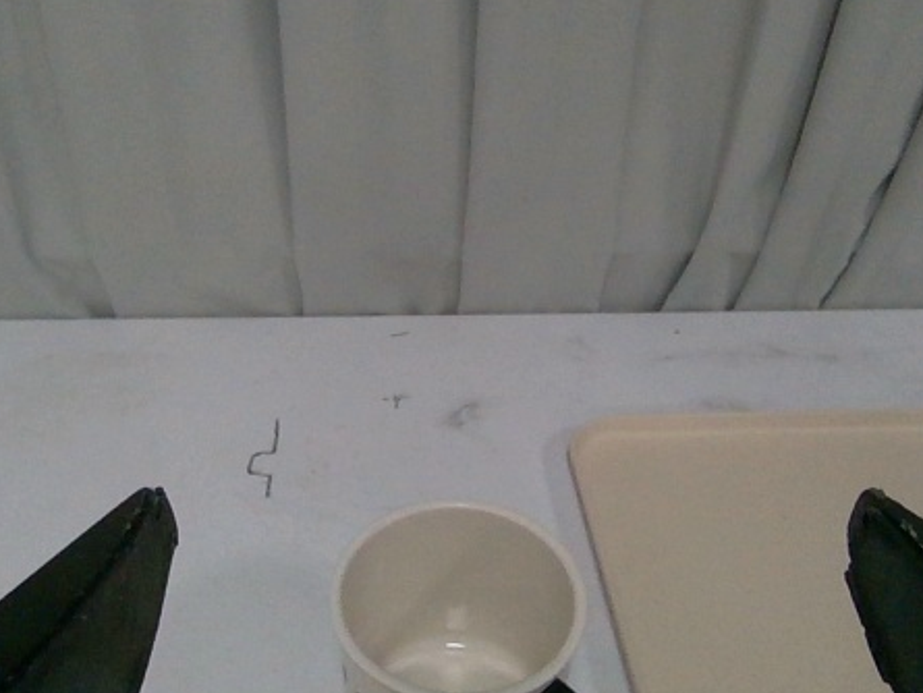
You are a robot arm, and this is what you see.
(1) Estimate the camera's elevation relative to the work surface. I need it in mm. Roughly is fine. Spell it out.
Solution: three hundred twenty-seven millimetres
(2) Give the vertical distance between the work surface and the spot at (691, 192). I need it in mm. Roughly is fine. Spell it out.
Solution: one hundred seven millimetres
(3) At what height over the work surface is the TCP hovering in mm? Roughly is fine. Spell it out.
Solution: two hundred fifty-six millimetres
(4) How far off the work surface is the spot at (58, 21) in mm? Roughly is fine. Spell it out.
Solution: two hundred thirty-two millimetres
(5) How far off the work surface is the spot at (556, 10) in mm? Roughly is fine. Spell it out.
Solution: two hundred thirty-five millimetres
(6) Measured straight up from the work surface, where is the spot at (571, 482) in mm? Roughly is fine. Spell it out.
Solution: zero millimetres
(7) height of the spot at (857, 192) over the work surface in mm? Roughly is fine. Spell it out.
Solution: one hundred ten millimetres
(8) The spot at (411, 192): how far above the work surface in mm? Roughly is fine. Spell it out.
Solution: one hundred fifteen millimetres
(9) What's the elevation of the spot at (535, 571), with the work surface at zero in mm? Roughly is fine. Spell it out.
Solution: sixty-eight millimetres
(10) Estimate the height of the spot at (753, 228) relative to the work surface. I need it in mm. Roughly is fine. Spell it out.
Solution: seventy-eight millimetres
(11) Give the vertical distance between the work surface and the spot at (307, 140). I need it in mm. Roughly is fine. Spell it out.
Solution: one hundred fifty-five millimetres
